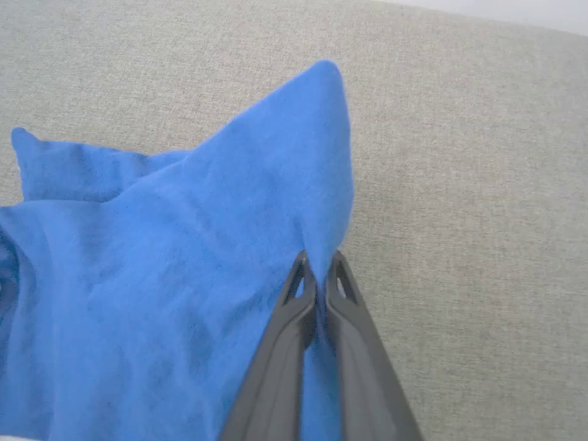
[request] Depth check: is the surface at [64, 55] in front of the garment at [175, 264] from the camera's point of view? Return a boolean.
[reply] False
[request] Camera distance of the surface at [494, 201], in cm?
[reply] Approximately 20.3 centimeters
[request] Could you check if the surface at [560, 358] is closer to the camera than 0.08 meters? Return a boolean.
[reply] False
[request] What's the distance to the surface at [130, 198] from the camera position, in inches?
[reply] Approximately 6.7 inches
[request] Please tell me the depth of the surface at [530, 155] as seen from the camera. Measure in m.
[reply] Approximately 0.219 meters
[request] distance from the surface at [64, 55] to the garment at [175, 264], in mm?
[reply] Approximately 250 millimeters
